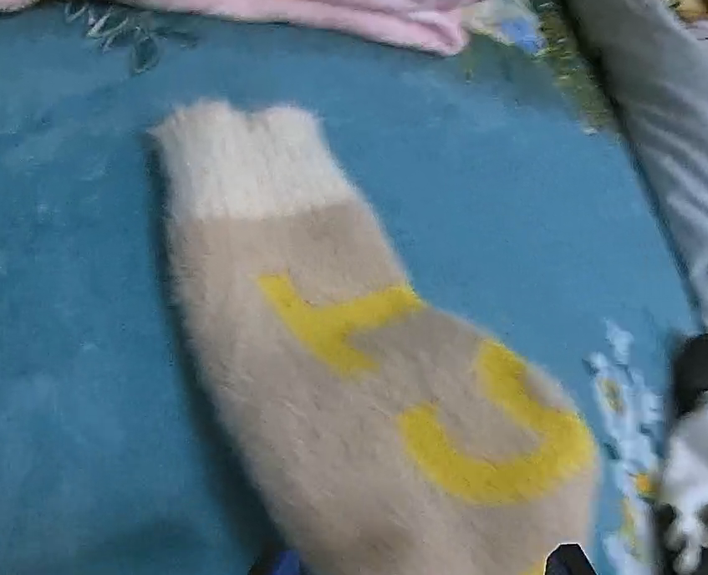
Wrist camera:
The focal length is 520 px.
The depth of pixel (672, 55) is 45.5 centimeters.
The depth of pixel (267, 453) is 13.9 centimeters.
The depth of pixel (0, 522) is 11.0 centimeters.
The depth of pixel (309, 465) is 13.8 centimeters.
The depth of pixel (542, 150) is 36.9 centimeters.
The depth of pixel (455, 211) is 27.6 centimeters.
